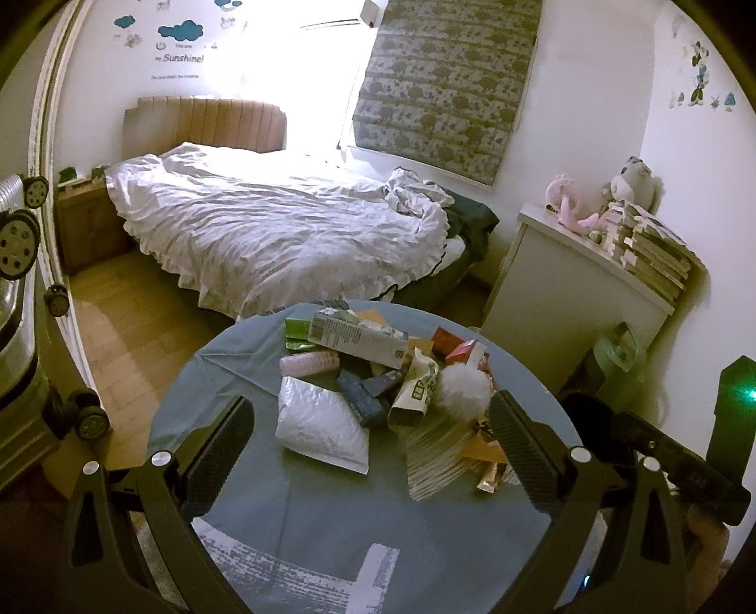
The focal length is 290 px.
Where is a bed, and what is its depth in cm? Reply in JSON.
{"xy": [283, 235], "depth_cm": 81.7}
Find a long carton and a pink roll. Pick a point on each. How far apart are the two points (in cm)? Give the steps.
Long carton: pixel (358, 338), depth ≈ 34.2 cm
Pink roll: pixel (310, 365), depth ≈ 33.6 cm
Gap in the image plane ≈ 6.6 cm
Depth gap = 34.2 − 33.6 = 0.6 cm
Total distance = √(gap in the image plane² + depth gap²) = √(6.6² + 0.6²) = 6.6 cm
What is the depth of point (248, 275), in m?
0.726
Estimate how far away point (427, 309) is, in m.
1.247
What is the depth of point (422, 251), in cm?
105.8
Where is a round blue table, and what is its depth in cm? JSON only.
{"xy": [330, 519], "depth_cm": 20.8}
